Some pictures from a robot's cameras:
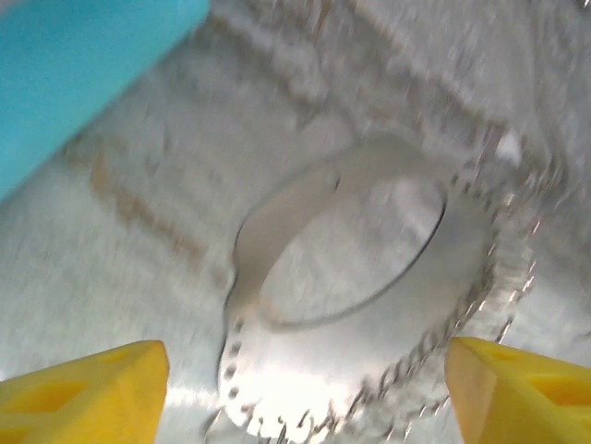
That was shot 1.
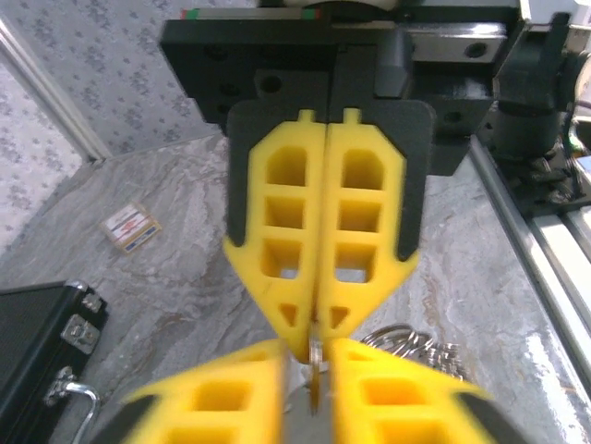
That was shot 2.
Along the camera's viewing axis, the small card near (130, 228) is 50.2cm out.
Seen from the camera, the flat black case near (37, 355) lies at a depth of 32.6cm.
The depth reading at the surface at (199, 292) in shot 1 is 14.5cm.
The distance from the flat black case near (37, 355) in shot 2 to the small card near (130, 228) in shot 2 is 20.8cm.
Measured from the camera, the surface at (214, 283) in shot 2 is 41.0cm away.
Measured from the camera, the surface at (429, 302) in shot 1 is 19.3cm away.
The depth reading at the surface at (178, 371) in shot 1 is 14.3cm.
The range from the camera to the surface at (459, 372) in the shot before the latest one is 8.5cm.
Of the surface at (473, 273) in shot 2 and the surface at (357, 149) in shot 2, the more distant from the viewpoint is the surface at (473, 273) in shot 2.
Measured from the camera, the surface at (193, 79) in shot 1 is 14.1cm away.
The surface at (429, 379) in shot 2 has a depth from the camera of 6.9cm.
